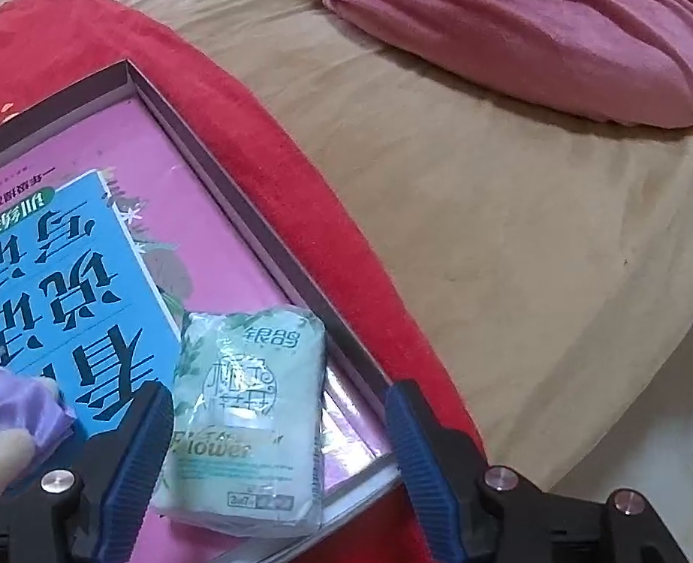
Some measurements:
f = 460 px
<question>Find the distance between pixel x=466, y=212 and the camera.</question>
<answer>Looks like 23.3 centimeters.</answer>
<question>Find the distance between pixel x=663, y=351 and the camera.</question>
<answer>Looks like 23.4 centimeters.</answer>
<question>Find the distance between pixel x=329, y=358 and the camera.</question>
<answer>Looks like 17.2 centimeters.</answer>
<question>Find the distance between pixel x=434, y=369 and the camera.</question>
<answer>Looks like 18.1 centimeters.</answer>
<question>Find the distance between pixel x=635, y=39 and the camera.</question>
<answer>Looks like 24.7 centimeters.</answer>
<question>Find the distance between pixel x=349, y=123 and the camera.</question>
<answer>Looks like 26.6 centimeters.</answer>
